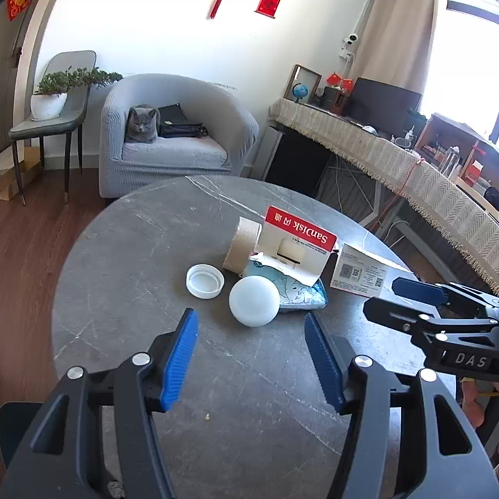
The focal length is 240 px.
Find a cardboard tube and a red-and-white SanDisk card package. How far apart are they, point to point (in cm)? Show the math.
Cardboard tube: at (241, 246), depth ≈ 18.8 cm
Red-and-white SanDisk card package: at (297, 246), depth ≈ 22.9 cm
Gap in the image plane ≈ 5.3 cm
Depth gap = 22.9 − 18.8 = 4.1 cm
Straight-line distance = √(gap in the image plane² + depth gap²) = √(5.3² + 4.1²) = 6.7 cm
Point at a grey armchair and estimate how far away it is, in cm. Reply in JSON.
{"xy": [179, 152], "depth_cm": 90.3}
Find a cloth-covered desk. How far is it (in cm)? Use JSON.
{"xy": [406, 161], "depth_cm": 72.5}
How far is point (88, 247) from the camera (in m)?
0.182
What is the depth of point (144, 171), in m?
0.888
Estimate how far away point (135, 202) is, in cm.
25.4
